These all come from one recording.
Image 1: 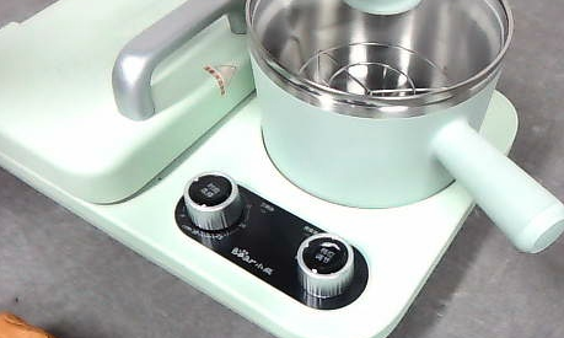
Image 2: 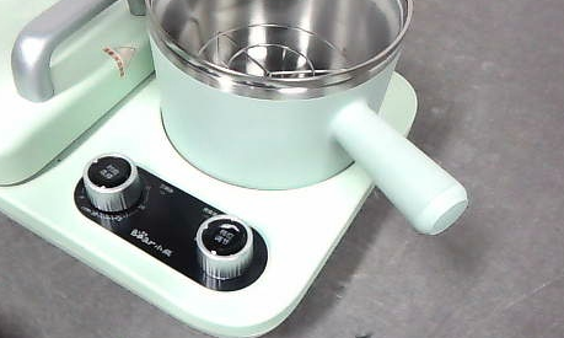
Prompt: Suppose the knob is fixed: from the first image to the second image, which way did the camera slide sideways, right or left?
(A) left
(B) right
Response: (B) right

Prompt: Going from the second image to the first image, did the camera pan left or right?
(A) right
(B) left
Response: (B) left

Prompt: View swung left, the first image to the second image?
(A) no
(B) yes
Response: (A) no

